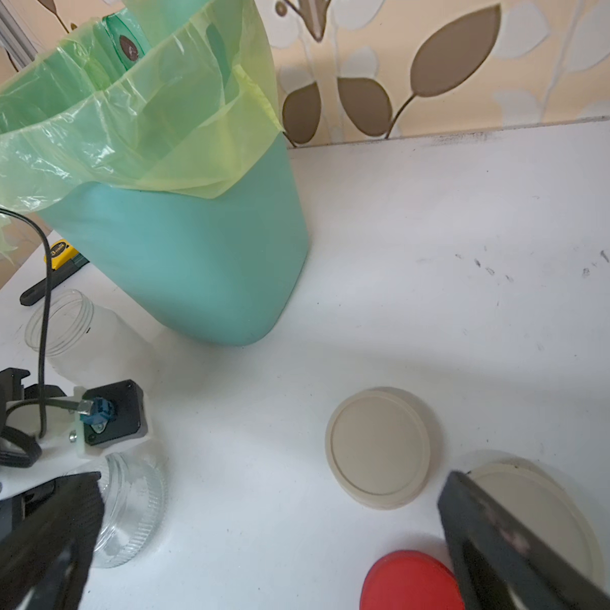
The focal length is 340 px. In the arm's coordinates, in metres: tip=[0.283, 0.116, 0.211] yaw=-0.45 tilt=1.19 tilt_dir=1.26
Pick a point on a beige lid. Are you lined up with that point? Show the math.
Beige lid: pixel (377, 443)
Spot straight below the gripper: (363, 565)
Offset right in the picture ~ 0.025 m
Offset up in the picture ~ 0.073 m
Picture right, in the arm's axes = (cos(yaw), sin(yaw)) = (cos(-0.45), sin(-0.45)) = (0.900, -0.435)
Picture up, in the arm's axes = (-sin(yaw), cos(yaw)) = (0.435, 0.900)
Move = offset right * picture right + offset up * picture up = 0.025 * (0.900, -0.435) + 0.073 * (0.435, 0.900) = (0.054, 0.055) m
New position = tip + move = (0.283, 0.116) + (0.054, 0.055) = (0.337, 0.171) m
Distance to move = sqrt(0.054**2 + 0.055**2) = 0.077 m
Lined up (within 0.02 m)? 0.077 >= 0.02, so no
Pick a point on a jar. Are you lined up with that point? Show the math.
Jar: pixel (96, 352)
Spot straight below the gripper: (363, 565)
Offset right in the picture ~ -0.217 m
Offset up in the picture ~ 0.153 m
Picture right, in the arm's axes = (cos(yaw), sin(yaw)) = (cos(-0.45), sin(-0.45)) = (0.900, -0.435)
Picture up, in the arm's axes = (-sin(yaw), cos(yaw)) = (0.435, 0.900)
Move = offset right * picture right + offset up * picture up = -0.217 * (0.900, -0.435) + 0.153 * (0.435, 0.900) = (-0.129, 0.232) m
New position = tip + move = (0.283, 0.116) + (-0.129, 0.232) = (0.154, 0.348) m
Distance to move = sqrt((-0.129)**2 + 0.232**2) = 0.265 m
Lined up (within 0.02 m)? 0.265 >= 0.02, so no
